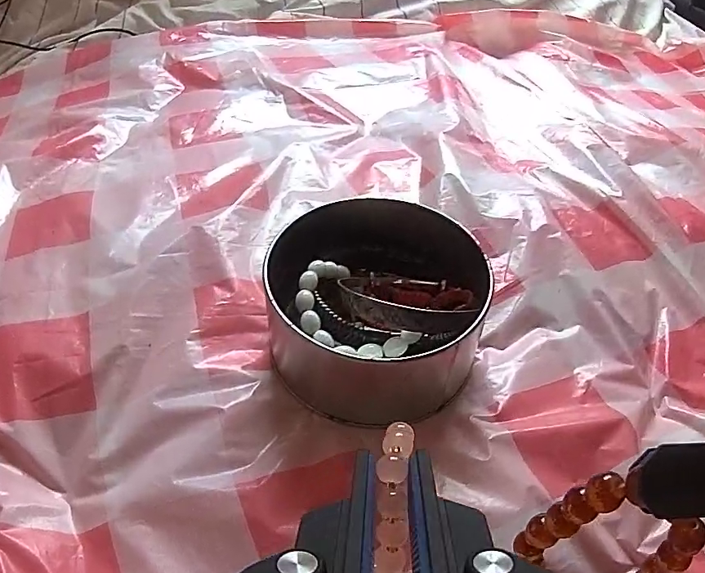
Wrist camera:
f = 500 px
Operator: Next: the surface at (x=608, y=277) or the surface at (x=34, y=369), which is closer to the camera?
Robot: the surface at (x=34, y=369)
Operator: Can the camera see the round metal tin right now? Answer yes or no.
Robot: yes
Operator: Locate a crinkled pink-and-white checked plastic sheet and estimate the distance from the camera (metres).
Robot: (x=45, y=363), 0.205 m
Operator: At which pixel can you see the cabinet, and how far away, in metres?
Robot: The camera can't see the cabinet from here.
